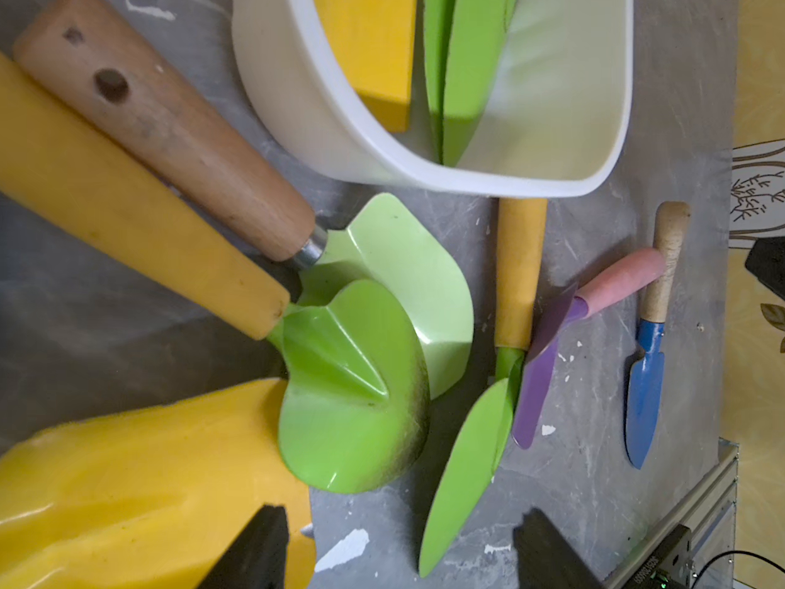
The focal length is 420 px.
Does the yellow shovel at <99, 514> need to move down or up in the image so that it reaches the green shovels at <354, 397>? Up.
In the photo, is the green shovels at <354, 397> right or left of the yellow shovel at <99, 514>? Right.
